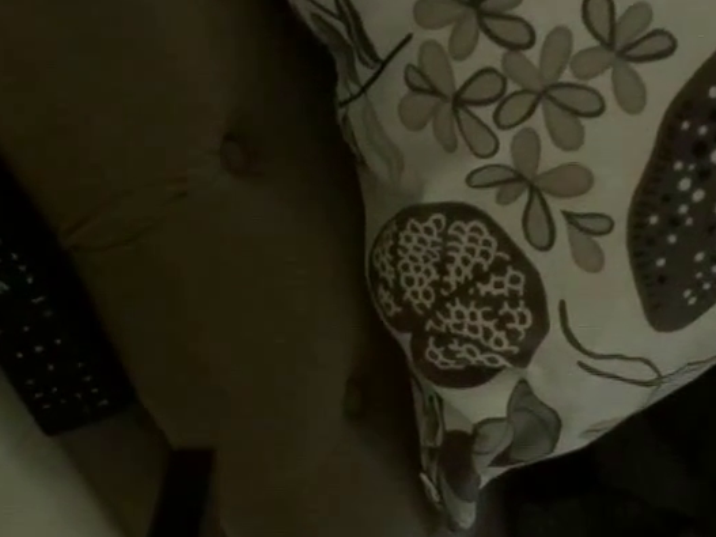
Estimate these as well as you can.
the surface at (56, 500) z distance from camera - 0.562 m
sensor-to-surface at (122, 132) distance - 0.467 m
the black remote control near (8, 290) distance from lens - 0.487 m
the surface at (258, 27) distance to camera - 0.549 m
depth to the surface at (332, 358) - 0.548 m
